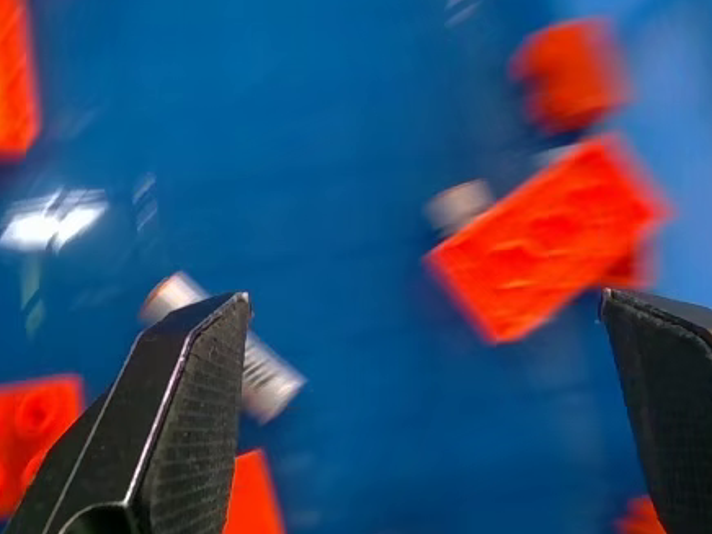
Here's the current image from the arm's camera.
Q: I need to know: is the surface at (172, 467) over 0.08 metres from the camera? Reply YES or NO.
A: NO.
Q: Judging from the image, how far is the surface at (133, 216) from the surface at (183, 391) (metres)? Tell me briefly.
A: Approximately 0.114 metres.
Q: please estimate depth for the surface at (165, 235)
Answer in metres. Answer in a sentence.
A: I'd estimate 0.173 metres.
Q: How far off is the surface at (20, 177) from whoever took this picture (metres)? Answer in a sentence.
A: The camera is 0.170 metres from the surface at (20, 177).
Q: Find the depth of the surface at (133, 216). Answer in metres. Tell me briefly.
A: Estimated at 0.173 metres.
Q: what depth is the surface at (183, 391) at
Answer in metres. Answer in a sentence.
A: The camera is 0.070 metres from the surface at (183, 391).
